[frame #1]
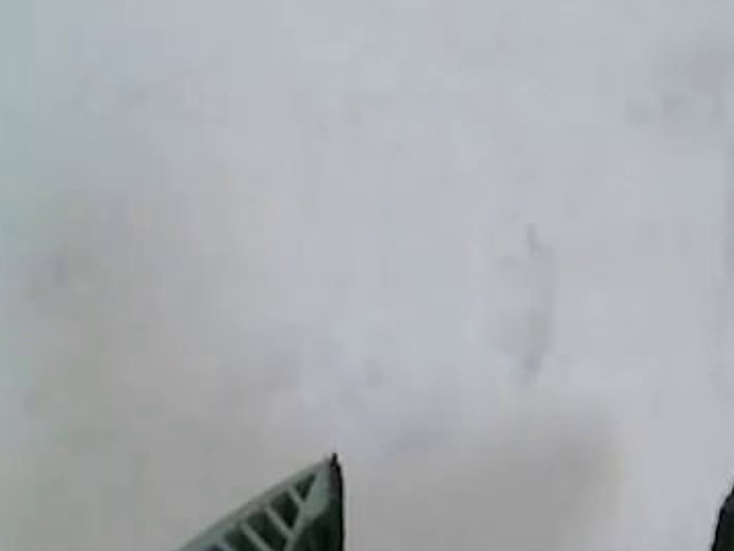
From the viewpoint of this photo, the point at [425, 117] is 6.1 inches away.
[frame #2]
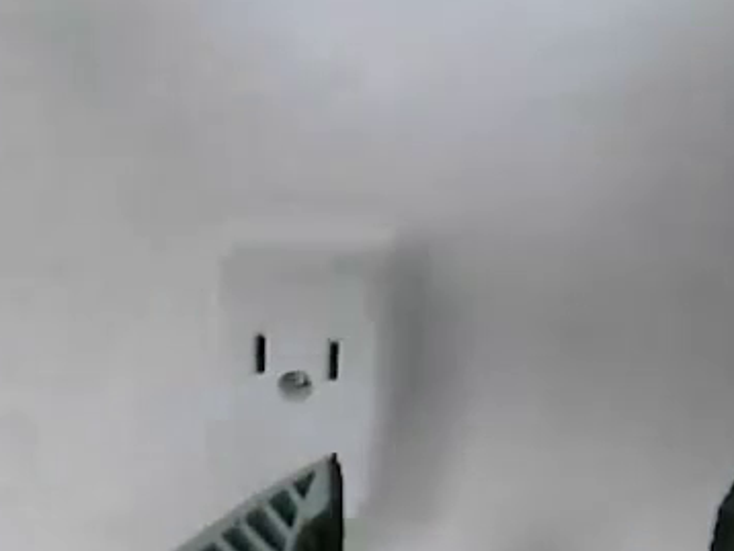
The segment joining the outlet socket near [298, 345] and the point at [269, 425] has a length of 0.6 inches.
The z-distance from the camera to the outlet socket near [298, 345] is 6.4 inches.
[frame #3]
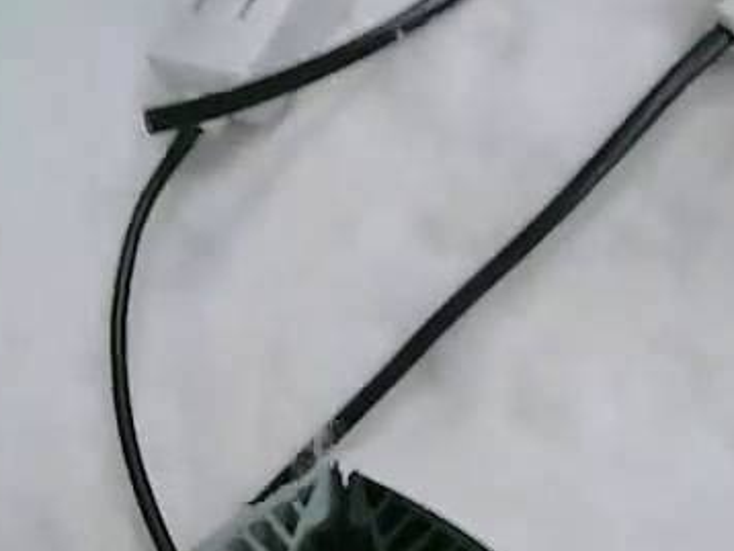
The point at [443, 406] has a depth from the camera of 6.1 inches.
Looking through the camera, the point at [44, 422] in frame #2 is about 6.8 inches away.
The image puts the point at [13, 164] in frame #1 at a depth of 6.8 inches.
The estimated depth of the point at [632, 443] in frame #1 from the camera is 5.4 inches.
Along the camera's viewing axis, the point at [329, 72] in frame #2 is 5.9 inches out.
